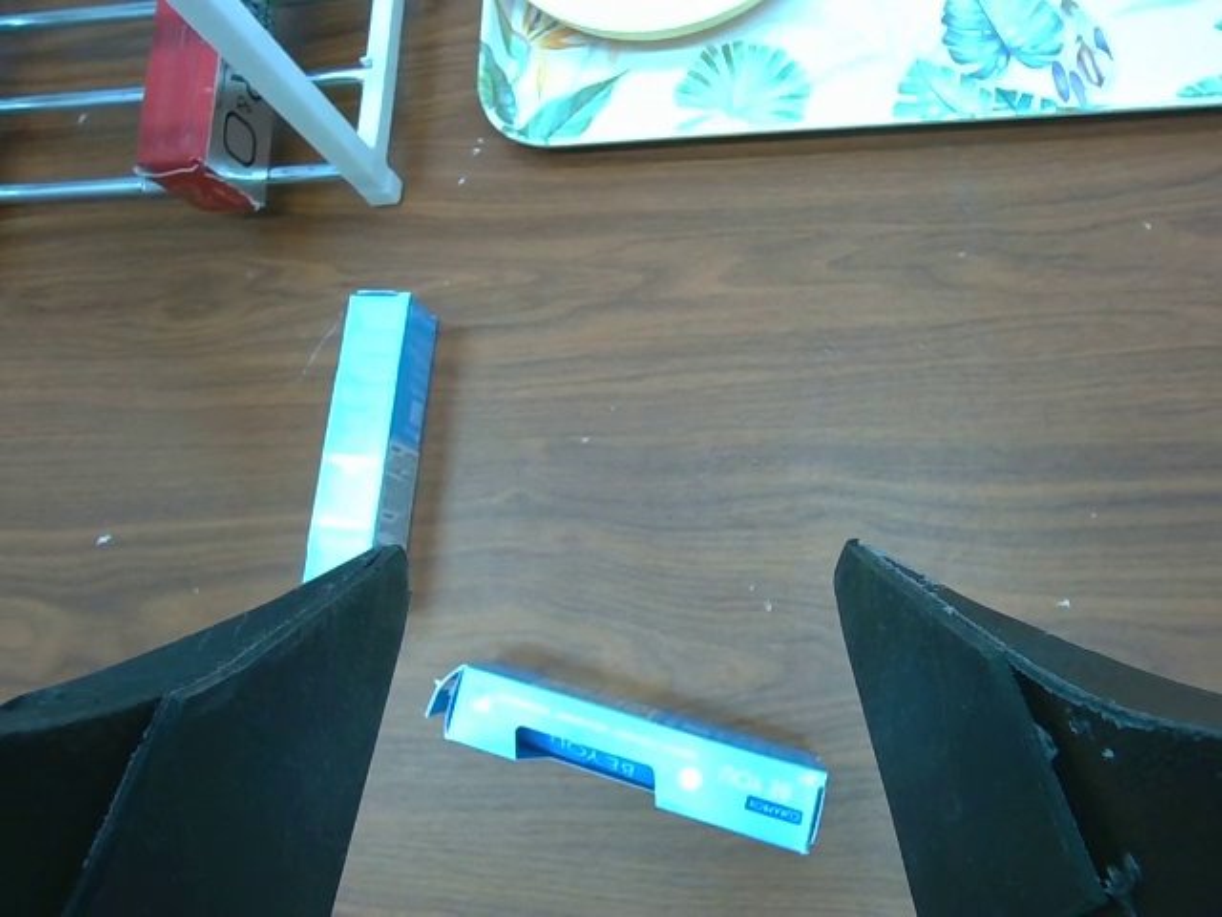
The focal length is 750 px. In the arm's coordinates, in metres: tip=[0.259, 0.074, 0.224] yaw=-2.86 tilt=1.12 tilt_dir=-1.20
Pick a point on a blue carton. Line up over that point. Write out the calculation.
Blue carton: at (722, 778)
Spot straight below the gripper: (701, 611)
Offset right in the picture ~ 0.010 m
Offset up in the picture ~ -0.069 m
Picture right, in the arm's axes = (cos(yaw), sin(yaw)) = (cos(-2.86), sin(-2.86)) = (-0.961, -0.278)
Picture up, in the arm's axes = (-sin(yaw), cos(yaw)) = (0.278, -0.961)
Move = offset right * picture right + offset up * picture up = 0.010 * (-0.961, -0.278) + (-0.069) * (0.278, -0.961) = (-0.029, 0.064) m
Goal = tip + move = (0.259, 0.074) + (-0.029, 0.064) = (0.230, 0.138) m
Distance to move = sqrt((-0.029)**2 + 0.064**2) = 0.070 m
Lined up to begin with (within 0.02 m)? 0.070 >= 0.02, so no
